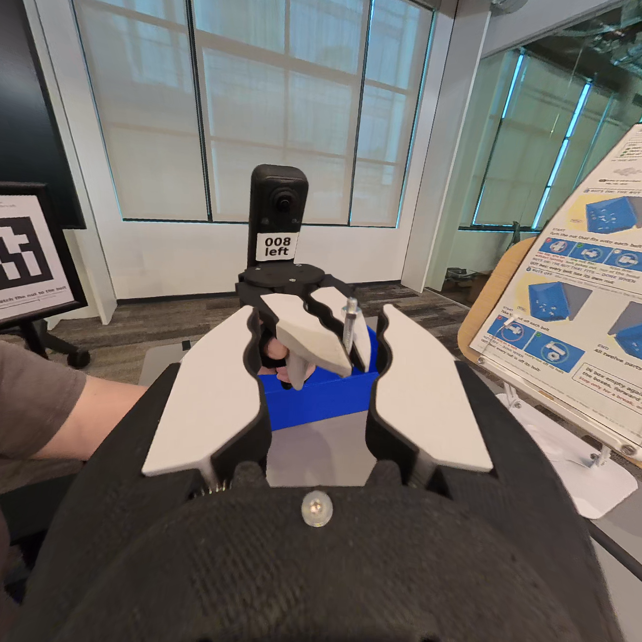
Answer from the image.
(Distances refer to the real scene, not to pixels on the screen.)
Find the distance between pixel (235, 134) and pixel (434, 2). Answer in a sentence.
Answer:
It's about 229 cm.
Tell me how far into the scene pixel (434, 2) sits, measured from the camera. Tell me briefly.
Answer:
About 255 cm from the camera.
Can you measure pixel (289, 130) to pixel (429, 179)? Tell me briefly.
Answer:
About 169 cm.
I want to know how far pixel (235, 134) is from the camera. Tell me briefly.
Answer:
Around 242 cm.
